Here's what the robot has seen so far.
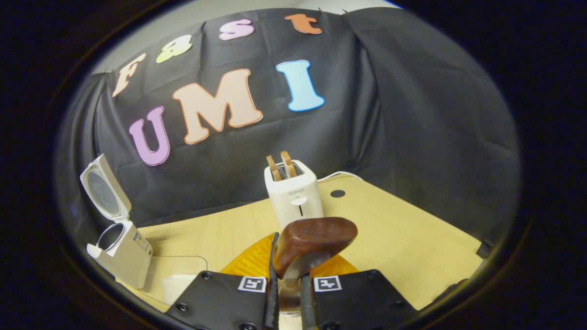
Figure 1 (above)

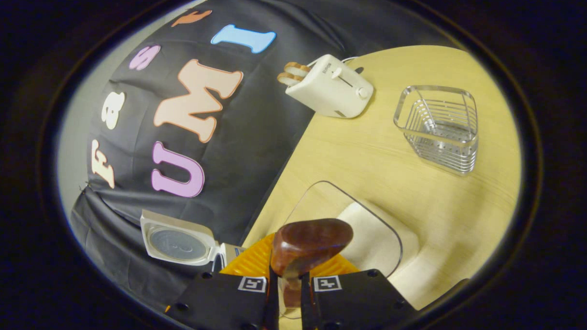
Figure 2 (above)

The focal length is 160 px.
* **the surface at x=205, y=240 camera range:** 31.3 cm.
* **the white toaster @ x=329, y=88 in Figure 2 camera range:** 28.7 cm.
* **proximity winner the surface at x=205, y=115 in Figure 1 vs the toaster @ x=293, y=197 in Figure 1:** The toaster @ x=293, y=197 in Figure 1.
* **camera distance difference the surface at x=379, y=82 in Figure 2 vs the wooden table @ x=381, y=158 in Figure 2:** 6.7 cm.
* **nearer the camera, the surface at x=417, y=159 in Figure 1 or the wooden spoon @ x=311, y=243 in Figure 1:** The wooden spoon @ x=311, y=243 in Figure 1.
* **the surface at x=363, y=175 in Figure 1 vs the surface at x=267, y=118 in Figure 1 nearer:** The surface at x=267, y=118 in Figure 1.
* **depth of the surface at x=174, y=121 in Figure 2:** 48.0 cm.
